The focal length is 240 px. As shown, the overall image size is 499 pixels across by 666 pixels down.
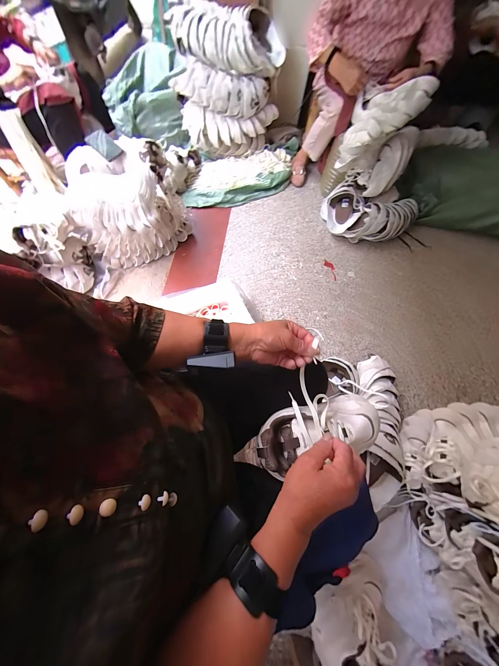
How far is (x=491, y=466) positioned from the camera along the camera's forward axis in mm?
503

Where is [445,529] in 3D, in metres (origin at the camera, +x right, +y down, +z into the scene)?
(0.522, 0.525, 0.628)

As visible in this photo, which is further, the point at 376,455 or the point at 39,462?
the point at 376,455

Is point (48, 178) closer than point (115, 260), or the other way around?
point (115, 260)

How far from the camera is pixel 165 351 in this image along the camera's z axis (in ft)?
1.100

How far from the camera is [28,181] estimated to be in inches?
49.13

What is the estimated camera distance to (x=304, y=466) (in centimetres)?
27.7

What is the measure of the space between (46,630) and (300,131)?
186.2 cm

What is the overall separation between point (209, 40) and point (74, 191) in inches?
36.59

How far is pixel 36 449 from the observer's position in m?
0.156

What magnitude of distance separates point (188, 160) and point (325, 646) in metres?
1.827

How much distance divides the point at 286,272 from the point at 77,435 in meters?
1.042

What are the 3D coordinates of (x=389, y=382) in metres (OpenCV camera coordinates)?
(0.473, 0.169, 0.797)

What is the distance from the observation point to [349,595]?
564 millimetres

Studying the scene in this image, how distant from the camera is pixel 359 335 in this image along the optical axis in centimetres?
99.8

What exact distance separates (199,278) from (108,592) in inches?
40.15

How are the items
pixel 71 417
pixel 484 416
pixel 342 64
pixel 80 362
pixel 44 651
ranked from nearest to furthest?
pixel 44 651
pixel 71 417
pixel 80 362
pixel 484 416
pixel 342 64

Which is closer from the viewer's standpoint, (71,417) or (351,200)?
(71,417)

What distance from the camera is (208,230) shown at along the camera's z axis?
1182 mm

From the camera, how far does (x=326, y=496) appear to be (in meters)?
0.258

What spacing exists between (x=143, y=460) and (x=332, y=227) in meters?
1.300

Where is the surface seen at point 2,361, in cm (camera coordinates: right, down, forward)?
(-16.0, 1.9, 15.3)

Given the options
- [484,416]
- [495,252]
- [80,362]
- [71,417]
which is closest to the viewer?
[71,417]
